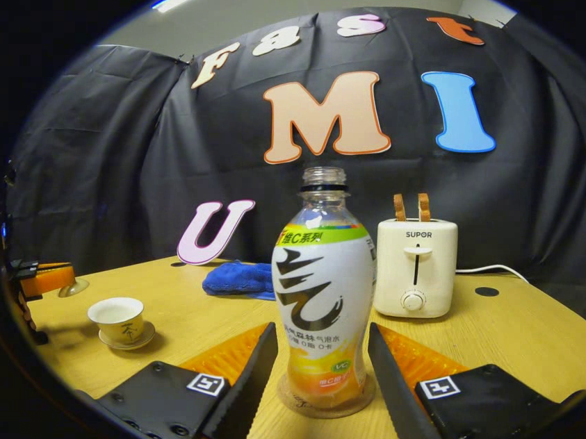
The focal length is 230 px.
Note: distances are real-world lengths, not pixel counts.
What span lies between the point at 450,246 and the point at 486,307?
171mm

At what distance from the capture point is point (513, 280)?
29.8 centimetres

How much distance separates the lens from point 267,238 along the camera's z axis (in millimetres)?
734

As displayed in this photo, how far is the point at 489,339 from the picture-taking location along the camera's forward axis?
15.4 centimetres

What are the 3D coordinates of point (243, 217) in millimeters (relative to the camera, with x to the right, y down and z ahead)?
(-176, -8, 774)

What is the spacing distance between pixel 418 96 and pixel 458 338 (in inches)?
24.11

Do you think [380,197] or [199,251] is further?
[199,251]

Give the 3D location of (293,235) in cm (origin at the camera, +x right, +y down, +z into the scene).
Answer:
(0.0, 0.9, 11.0)

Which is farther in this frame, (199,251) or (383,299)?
(199,251)

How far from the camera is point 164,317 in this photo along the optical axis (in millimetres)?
311

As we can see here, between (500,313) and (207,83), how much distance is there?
1.48 meters

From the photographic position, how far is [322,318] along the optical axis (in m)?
0.10

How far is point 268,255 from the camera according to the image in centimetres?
74.2

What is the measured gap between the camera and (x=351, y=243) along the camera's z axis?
0.10m

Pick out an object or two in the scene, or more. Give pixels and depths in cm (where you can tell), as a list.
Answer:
- wooden table [511,331]
- blue cloth [237,281]: 43.2 cm
- round cork coaster [294,401]
- water bottle [324,290]
- white teacup [117,317]
- white toaster [416,269]: 25.5 cm

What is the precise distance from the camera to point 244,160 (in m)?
0.76

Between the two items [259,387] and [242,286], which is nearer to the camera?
[259,387]

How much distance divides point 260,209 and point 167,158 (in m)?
0.80
